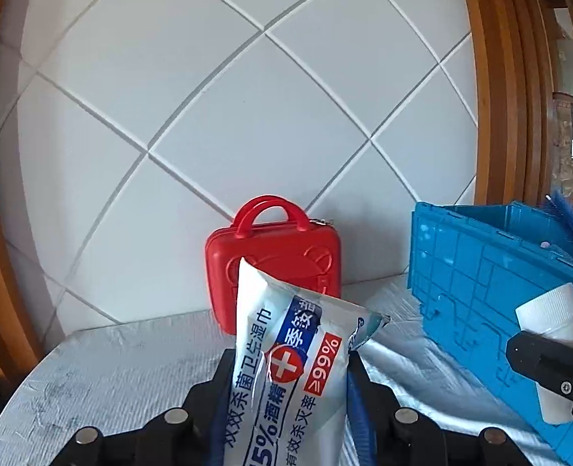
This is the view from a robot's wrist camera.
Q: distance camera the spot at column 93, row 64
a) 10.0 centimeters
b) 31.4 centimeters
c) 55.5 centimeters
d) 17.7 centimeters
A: c) 55.5 centimeters
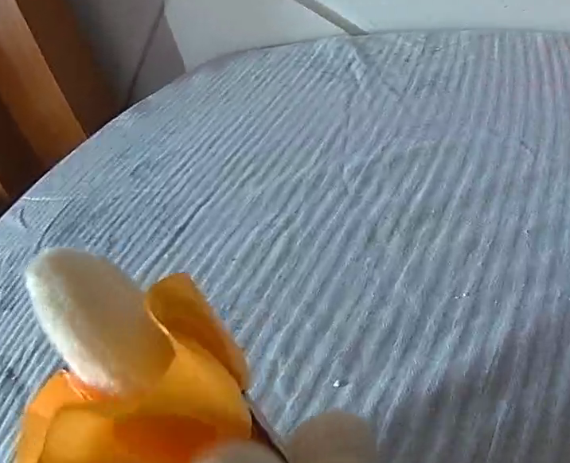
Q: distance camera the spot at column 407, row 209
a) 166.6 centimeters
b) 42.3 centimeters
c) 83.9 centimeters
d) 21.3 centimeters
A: d) 21.3 centimeters
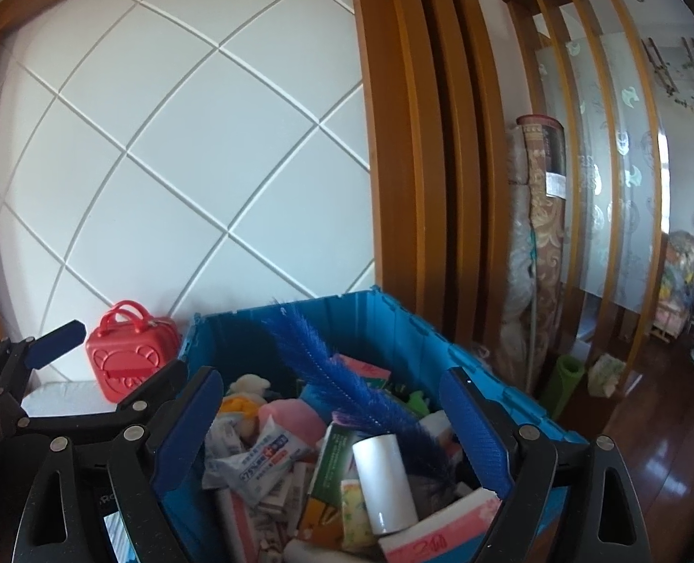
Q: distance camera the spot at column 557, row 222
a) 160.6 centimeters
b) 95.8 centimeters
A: b) 95.8 centimeters
